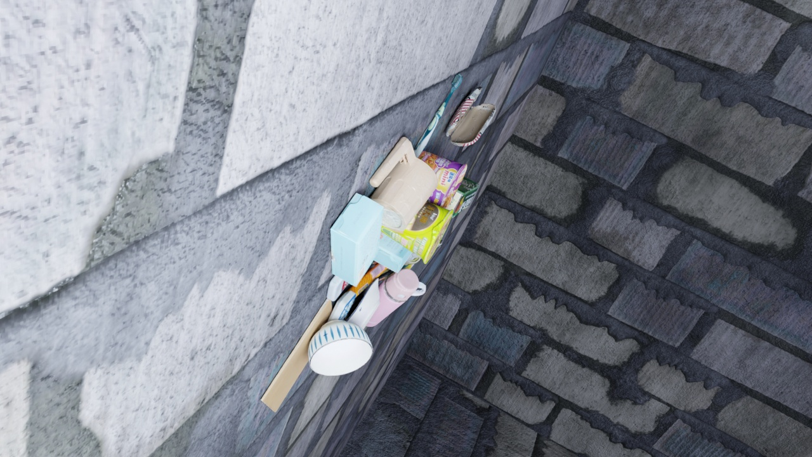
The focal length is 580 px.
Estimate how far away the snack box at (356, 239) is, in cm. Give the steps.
Opposite edges: (378, 203), (333, 274)
Physical size across the view ≈ 13.3 cm
Apparent size = √((378 - 333)² + (274 - 203)²) = 84 px
Distance from the camera = focal length · physical size / apparent size = 580 · 13.3 / 84 = 91.8 cm
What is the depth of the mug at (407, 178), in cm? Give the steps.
Opposite edges: (428, 164), (382, 225)
Physical size across the view ≈ 12.6 cm
Apparent size = √((428 - 382)² + (225 - 164)²) = 76 px
Distance from the camera = focal length · physical size / apparent size = 580 · 12.6 / 76 = 96.2 cm
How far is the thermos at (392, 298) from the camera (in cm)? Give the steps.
Opposite edges: (366, 325), (425, 286)
Physical size across the view ≈ 16.0 cm
Apparent size = √((425 - 366)² + (325 - 286)²) = 71 px
Distance from the camera = focal length · physical size / apparent size = 580 · 16.0 / 71 = 130.7 cm
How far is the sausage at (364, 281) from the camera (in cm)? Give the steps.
Opposite edges: (351, 292), (382, 265)
Physical size across the view ≈ 8.3 cm
Apparent size = √((382 - 351)² + (292 - 265)²) = 41 px
Distance from the camera = focal length · physical size / apparent size = 580 · 8.3 / 41 = 117.4 cm
